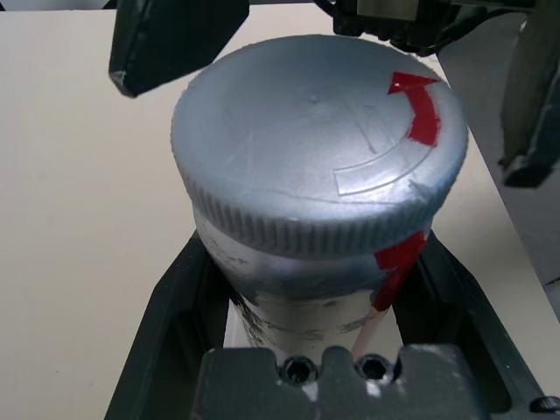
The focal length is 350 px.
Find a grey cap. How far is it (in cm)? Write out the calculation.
Pixel: (319, 146)
Opposite edges: (172, 146), (465, 146)
Span in pixels = 465 - 172 = 293 px
Actual span ≈ 6.0 cm
Depth = focal length * actual span / span in pixels = 350 * 6.0 / 293 = 7.2 cm
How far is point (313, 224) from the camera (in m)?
0.06
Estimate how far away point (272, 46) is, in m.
0.09
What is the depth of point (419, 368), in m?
0.06
